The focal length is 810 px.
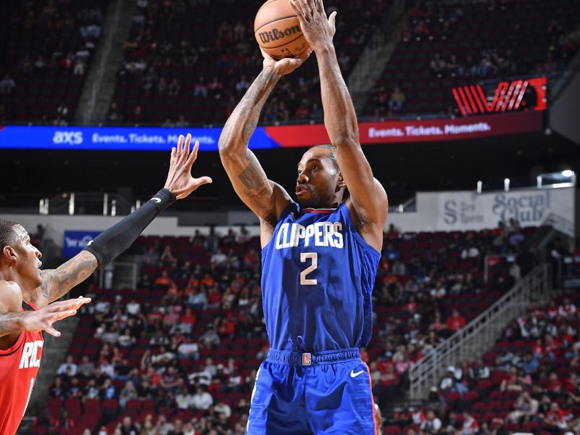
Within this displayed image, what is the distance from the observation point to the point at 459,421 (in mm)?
13977

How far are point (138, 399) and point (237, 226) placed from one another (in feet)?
27.9

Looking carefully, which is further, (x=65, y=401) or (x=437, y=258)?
(x=437, y=258)

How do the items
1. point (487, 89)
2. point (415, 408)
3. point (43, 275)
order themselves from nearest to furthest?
1. point (43, 275)
2. point (415, 408)
3. point (487, 89)

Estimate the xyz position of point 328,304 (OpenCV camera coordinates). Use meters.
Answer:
(0.19, 0.43, 4.00)

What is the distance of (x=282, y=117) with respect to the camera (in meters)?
22.3

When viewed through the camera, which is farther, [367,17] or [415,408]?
[367,17]

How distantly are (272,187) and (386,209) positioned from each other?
2.13 feet

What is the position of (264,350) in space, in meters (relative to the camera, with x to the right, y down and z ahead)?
(-0.53, 2.81, 17.17)

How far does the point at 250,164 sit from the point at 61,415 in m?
12.6

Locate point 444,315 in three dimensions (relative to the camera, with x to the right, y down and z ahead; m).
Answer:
(3.42, 2.17, 18.09)

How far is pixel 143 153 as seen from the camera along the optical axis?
75.0 feet

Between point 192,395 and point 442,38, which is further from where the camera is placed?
point 442,38

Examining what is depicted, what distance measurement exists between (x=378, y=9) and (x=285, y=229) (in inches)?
953

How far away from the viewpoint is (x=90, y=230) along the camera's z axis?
22.6 metres

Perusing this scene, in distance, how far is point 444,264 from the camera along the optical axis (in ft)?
66.7

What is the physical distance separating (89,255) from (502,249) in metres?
17.2

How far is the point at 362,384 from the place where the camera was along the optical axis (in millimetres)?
3926

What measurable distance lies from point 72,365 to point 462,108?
11.6 meters

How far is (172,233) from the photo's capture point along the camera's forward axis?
2342 cm

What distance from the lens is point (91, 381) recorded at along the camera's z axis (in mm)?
16594

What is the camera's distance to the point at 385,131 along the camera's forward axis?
21.5 metres

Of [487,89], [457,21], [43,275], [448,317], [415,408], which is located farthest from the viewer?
[457,21]
